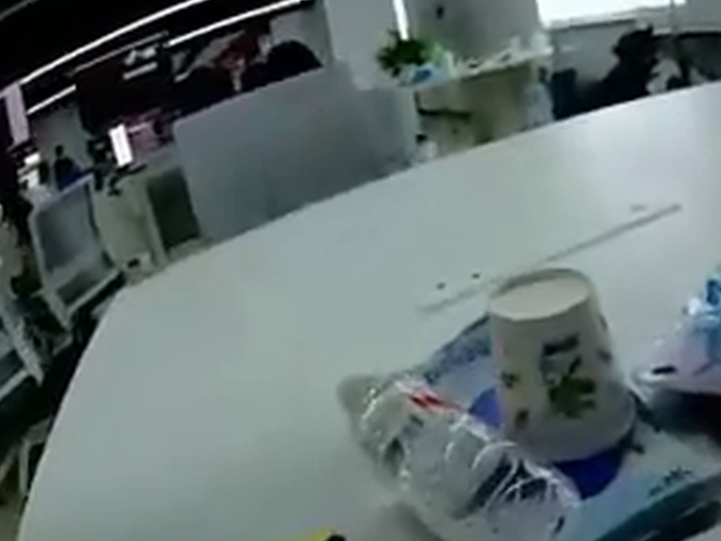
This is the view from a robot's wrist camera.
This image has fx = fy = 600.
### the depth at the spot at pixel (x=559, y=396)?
26.3 cm.

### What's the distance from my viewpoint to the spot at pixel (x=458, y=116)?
Roughly 475.5 cm from the viewpoint.

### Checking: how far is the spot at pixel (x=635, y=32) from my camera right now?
Close to 235.0 cm.

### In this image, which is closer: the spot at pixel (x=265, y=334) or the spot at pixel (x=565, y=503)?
The spot at pixel (x=565, y=503) sits closer.

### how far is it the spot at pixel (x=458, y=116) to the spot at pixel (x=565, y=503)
Best guess: 477.6 cm.

